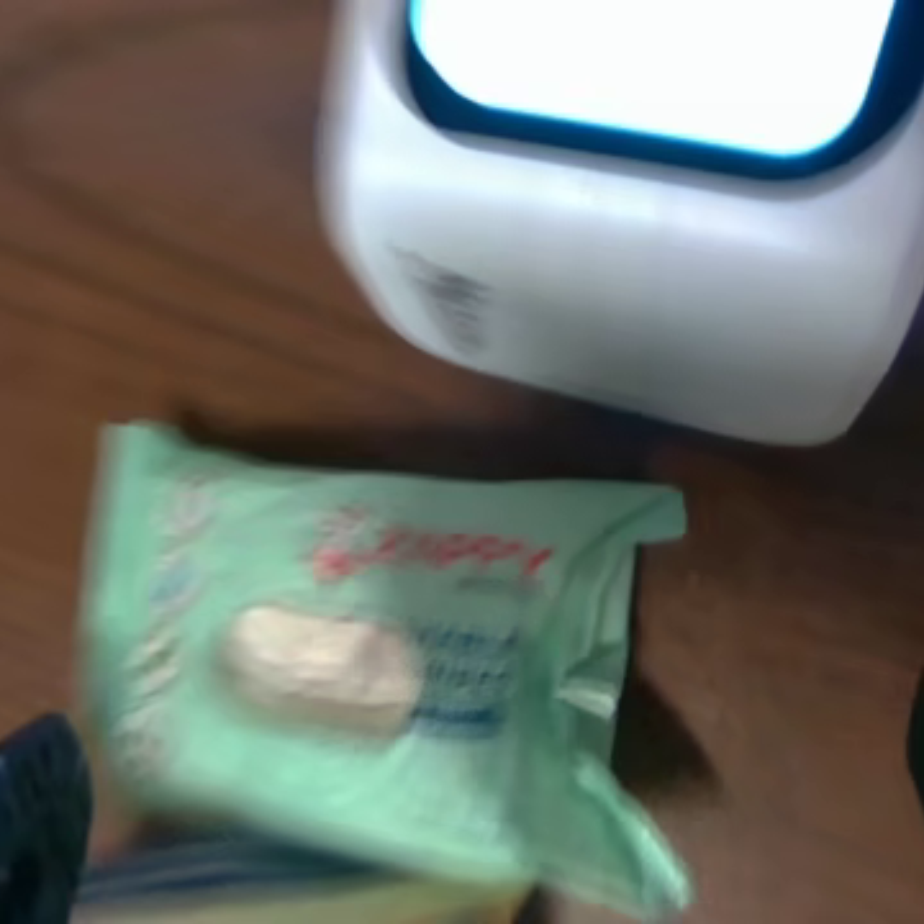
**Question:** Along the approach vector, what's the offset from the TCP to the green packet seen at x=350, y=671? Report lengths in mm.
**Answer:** Something like 66 mm.

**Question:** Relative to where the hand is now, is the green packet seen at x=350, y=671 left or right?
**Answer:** The answer is left.

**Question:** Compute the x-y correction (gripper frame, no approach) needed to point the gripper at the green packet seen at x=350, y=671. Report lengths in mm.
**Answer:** Go 25 mm left and 40 mm down.

